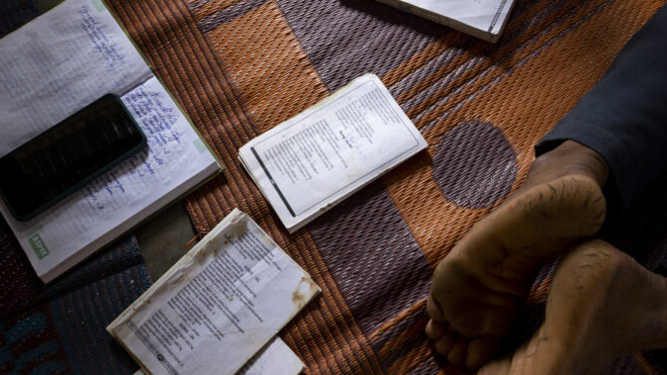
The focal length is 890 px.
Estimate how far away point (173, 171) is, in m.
0.900
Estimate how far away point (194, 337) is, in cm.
85.9
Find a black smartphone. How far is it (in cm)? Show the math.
Position in the image: (66, 157)
Endpoints: (1, 195), (132, 118)
Size in the image = √((132 - 1)² + (195 - 118)²) = 152 px
Physical size ≈ 14.9 cm
Distance from the camera = focal length × physical size / size in the image = 890 × 14.9 / 152 = 87.2 cm
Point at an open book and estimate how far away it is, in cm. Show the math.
Position in the image: (331, 149)
Endpoints: (259, 189), (402, 110)
Size in the image = √((402 - 259)² + (189 - 110)²) = 163 px
Physical size ≈ 16.6 cm
Distance from the camera = focal length × physical size / size in the image = 890 × 16.6 / 163 = 90.6 cm
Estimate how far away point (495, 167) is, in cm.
90.9
